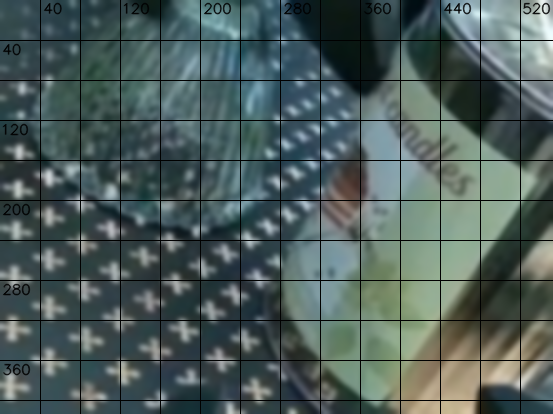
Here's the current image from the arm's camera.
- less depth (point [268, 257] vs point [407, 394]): point [407, 394]
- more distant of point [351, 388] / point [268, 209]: point [268, 209]
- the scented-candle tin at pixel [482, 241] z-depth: 16.9cm
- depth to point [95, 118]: 23.3cm
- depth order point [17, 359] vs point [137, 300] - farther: point [137, 300]
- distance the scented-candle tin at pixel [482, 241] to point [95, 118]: 11.3cm
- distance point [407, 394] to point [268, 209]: 8.9cm
